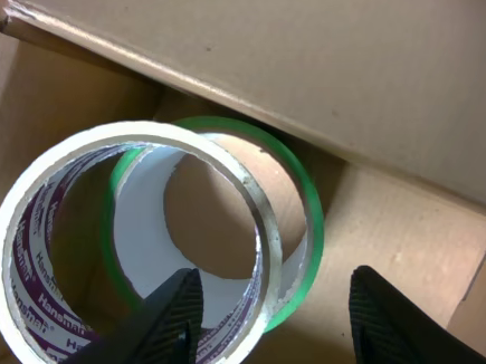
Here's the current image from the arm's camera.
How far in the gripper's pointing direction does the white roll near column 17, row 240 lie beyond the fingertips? 1.4 centimetres
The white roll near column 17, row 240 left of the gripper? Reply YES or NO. YES
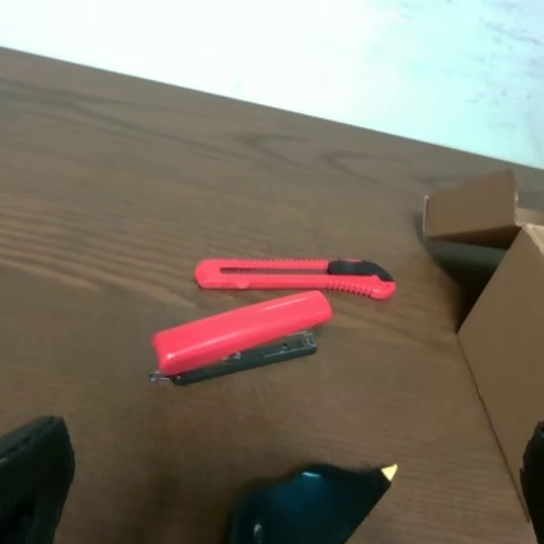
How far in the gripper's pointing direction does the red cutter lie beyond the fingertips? 25.3 centimetres
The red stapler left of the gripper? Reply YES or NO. YES
